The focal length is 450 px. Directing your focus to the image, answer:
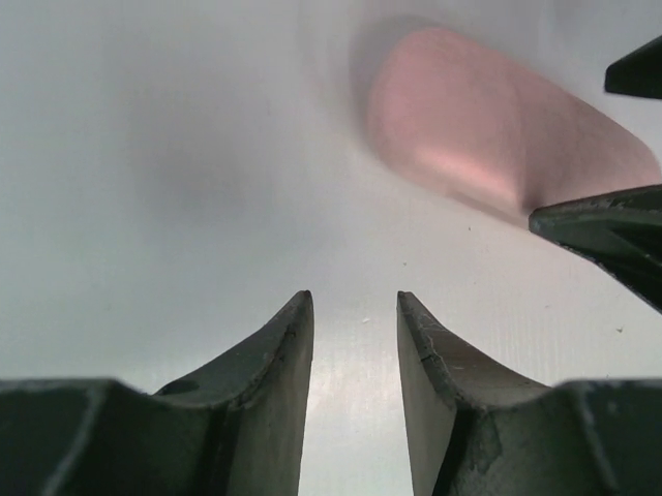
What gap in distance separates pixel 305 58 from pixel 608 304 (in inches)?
8.09

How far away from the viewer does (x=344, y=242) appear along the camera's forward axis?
0.630 ft

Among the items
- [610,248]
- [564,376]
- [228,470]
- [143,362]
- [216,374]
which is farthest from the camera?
[564,376]

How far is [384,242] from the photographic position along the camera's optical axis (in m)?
0.197

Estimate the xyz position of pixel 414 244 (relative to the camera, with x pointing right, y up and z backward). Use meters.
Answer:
(0.038, 0.002, -0.202)

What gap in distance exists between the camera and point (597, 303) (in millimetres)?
236

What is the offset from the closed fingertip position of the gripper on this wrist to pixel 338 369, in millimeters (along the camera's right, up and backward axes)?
(-4, -34, -45)

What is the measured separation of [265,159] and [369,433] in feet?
0.422

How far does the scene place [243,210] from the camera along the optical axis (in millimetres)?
179

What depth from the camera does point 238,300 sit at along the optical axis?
181mm

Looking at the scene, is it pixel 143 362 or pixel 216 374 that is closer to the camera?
pixel 216 374

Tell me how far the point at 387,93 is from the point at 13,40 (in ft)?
0.442

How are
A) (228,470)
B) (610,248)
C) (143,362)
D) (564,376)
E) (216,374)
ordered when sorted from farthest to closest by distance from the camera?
(564,376) > (143,362) > (610,248) > (216,374) > (228,470)

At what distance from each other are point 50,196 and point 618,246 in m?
0.197

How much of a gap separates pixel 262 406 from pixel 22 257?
131 millimetres

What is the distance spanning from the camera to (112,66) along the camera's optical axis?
0.164 meters

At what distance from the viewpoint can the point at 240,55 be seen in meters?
0.176

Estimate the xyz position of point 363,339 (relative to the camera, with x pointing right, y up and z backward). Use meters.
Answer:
(0.015, -0.040, -0.197)

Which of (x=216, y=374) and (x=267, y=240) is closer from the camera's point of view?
(x=216, y=374)

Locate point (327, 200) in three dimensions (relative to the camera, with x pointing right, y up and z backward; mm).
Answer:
(-1, 20, -189)

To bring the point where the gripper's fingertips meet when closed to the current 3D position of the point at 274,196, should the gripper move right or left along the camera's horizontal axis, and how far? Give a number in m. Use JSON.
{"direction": "left", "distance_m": 0.030}

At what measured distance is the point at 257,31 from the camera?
177mm

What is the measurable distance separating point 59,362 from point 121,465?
0.151 meters

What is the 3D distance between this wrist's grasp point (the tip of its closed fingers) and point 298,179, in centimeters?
6.3

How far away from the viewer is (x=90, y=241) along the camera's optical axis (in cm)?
16.5

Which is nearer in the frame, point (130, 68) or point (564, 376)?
point (130, 68)

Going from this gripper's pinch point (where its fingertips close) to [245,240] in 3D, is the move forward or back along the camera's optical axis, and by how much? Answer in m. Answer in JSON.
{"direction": "forward", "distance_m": 0.031}
